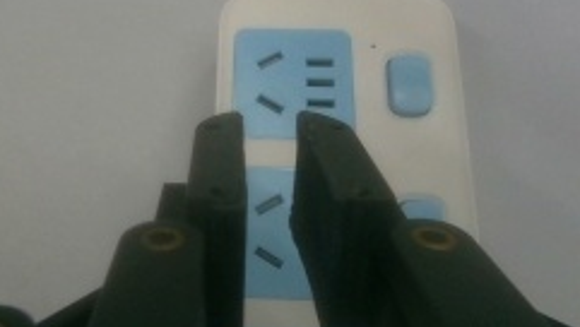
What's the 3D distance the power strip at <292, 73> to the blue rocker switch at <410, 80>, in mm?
About 33mm
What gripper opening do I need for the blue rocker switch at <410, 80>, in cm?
About 1.2cm
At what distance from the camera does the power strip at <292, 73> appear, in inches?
About 5.9in
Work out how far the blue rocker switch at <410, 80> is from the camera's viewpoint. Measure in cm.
About 14.7cm
